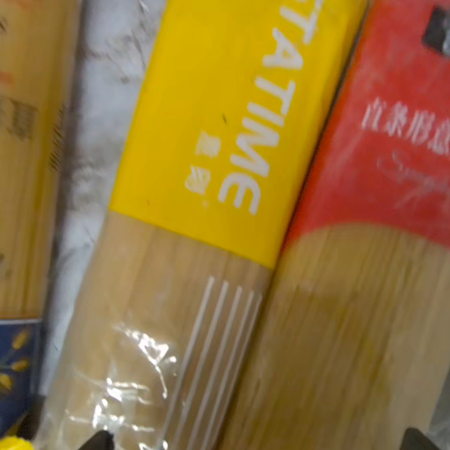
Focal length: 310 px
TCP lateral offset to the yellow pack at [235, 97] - left by 7 millimeters
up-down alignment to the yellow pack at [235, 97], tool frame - up by 90 millimeters
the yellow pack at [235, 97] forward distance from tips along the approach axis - 75 millimeters
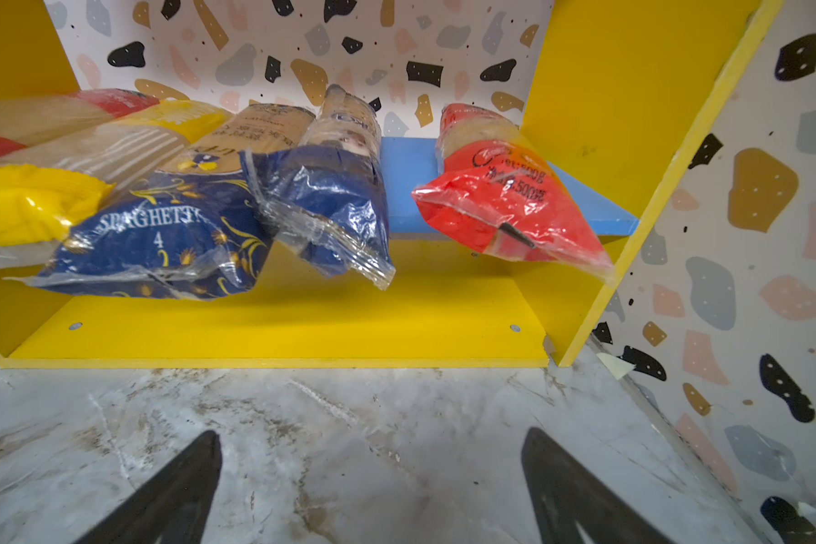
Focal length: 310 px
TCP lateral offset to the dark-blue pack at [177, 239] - left by 75 millimeters
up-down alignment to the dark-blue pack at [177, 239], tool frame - up by 44 millimeters
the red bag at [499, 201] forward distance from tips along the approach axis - 78 millimeters
